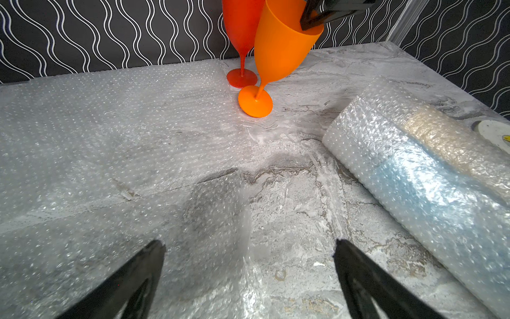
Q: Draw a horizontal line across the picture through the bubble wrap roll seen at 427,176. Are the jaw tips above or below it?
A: below
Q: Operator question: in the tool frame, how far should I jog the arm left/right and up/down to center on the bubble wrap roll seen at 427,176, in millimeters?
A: right: 210, down: 32
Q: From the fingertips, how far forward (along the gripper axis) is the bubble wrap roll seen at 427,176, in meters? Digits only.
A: 0.114
